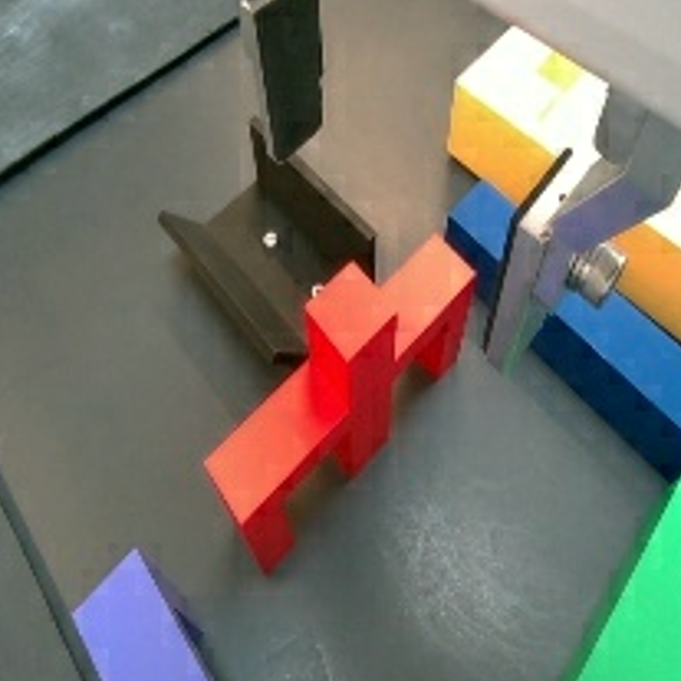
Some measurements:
Prompt: What's the depth to the point at (429, 472)? I need it in m. Number only.
Response: 0.301

Prompt: depth check: the point at (284, 218) beyond the point at (159, 21)?
Response: No.

Prompt: Tell me how far it is between the point at (87, 429) and the point at (485, 452). I need it in m. Number only.
Response: 0.244

Prompt: For this image, determine the depth of the point at (449, 498). I need it in m. Number only.
Response: 0.294

Prompt: Along the viewing direction, how far away is the point at (485, 452)? I need it in m. Number only.
Response: 0.304

Prompt: How far do you reckon the point at (284, 218) is from the point at (208, 577)? I need it in m. Number only.
Response: 0.193

Prompt: Tell me the distance from the camera to the point at (208, 577). I need it in m. Number only.
Response: 0.282

Prompt: Give me the depth of the point at (87, 429). I need it in m. Number only.
Response: 0.322

